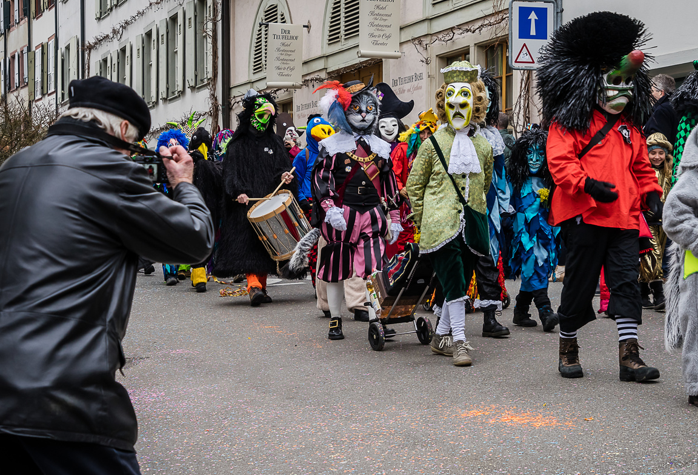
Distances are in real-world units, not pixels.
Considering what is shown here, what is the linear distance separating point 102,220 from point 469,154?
16.3 feet

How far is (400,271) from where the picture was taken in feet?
26.0

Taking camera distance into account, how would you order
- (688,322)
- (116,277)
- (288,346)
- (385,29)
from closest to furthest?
(116,277)
(688,322)
(288,346)
(385,29)

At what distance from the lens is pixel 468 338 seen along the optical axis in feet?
27.1

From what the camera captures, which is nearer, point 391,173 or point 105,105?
point 105,105

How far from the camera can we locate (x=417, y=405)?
574cm

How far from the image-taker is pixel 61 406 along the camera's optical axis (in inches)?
95.6

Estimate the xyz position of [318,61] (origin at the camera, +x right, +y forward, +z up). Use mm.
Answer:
(-662, 21957, 3835)

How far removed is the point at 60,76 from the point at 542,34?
30.0 meters

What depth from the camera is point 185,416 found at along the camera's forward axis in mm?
5686

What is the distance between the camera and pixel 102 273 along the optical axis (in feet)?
8.46

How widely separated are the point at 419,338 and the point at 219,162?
593cm

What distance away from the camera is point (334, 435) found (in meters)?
5.11

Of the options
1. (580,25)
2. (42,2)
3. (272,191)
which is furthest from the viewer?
(42,2)

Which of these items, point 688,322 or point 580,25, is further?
point 580,25

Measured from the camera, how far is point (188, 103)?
28.4m

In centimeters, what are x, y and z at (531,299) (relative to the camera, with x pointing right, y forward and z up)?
(165, 898, -56)

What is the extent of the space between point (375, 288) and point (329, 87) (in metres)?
1.87

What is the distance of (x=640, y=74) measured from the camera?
21.1 feet

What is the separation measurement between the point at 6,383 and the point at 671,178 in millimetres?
7558

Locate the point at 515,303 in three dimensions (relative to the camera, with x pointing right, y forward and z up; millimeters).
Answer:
(1677, 9996, -668)

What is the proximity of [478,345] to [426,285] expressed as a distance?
0.65 meters

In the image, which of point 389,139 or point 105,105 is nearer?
point 105,105
